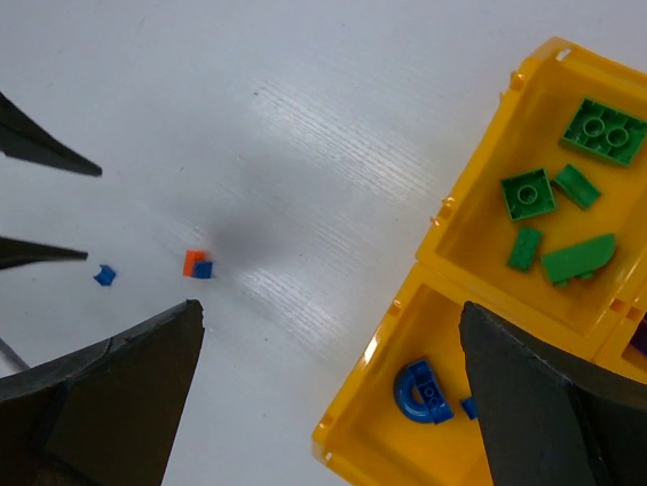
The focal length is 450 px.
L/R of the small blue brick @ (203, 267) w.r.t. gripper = Left.
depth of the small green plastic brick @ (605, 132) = 30.9cm.
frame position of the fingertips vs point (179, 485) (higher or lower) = Higher.
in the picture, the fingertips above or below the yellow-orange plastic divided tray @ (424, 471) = Above.
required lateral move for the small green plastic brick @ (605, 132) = Right.
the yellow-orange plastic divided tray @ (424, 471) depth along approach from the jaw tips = 1.6cm.
